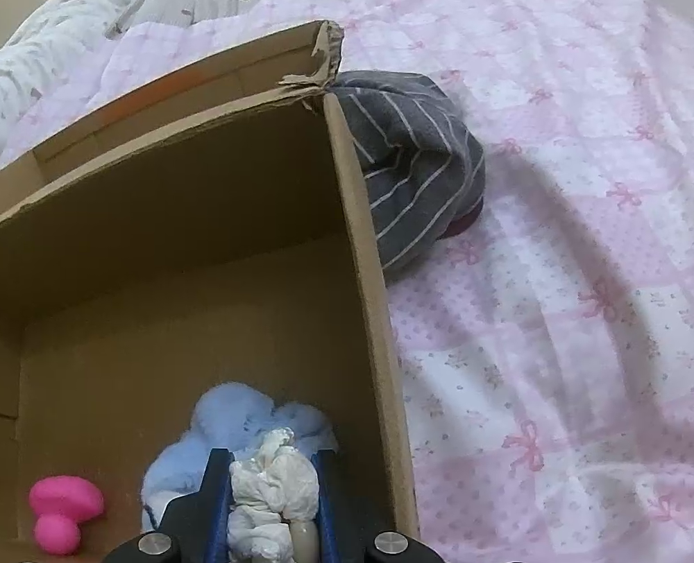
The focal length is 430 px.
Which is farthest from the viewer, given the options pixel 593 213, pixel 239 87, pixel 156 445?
pixel 239 87

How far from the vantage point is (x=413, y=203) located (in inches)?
9.12

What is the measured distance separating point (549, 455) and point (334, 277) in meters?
0.144

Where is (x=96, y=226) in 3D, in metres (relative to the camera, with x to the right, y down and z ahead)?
(-0.127, -0.033, 0.194)

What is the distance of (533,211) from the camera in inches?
10.00

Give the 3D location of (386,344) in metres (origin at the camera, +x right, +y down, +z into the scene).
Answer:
(0.010, 0.016, 0.111)

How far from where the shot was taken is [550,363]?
200mm

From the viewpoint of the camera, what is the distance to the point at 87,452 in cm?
21.2

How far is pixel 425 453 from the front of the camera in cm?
18.6

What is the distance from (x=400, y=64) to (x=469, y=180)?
0.247m

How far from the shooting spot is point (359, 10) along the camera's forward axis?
21.99 inches

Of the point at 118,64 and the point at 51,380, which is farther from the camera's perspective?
the point at 118,64

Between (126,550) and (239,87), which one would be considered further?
(239,87)

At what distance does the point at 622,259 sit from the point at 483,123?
158 mm

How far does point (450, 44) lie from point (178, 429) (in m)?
0.467

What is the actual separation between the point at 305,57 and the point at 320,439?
27.0 cm

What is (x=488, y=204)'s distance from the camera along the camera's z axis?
274mm

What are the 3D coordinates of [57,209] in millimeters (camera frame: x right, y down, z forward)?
(-138, -41, 173)

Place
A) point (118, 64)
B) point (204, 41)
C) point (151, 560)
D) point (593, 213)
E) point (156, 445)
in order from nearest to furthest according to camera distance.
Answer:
1. point (151, 560)
2. point (156, 445)
3. point (593, 213)
4. point (118, 64)
5. point (204, 41)

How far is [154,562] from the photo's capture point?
0.059 metres

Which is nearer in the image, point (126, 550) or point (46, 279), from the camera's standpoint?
point (126, 550)

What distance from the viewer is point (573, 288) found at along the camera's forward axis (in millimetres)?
218

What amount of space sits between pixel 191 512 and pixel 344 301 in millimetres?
155
